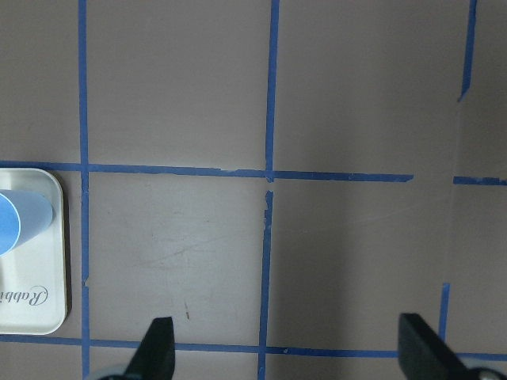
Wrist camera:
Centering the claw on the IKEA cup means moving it 275 millimetres to the left and 7 millimetres up.
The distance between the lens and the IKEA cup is 416 millimetres.
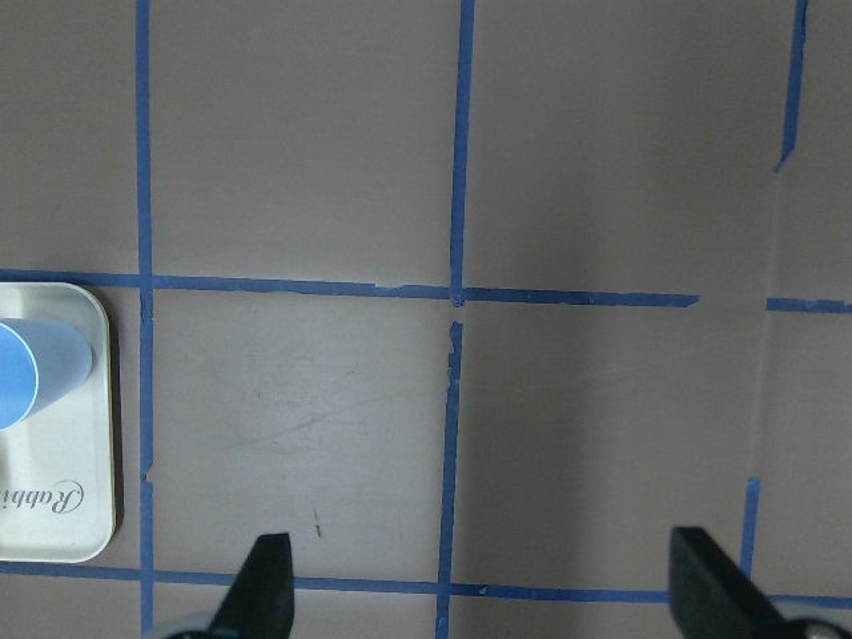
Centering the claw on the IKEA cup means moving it 270 millimetres to the left and 6 millimetres up.
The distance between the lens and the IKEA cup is 411 millimetres.
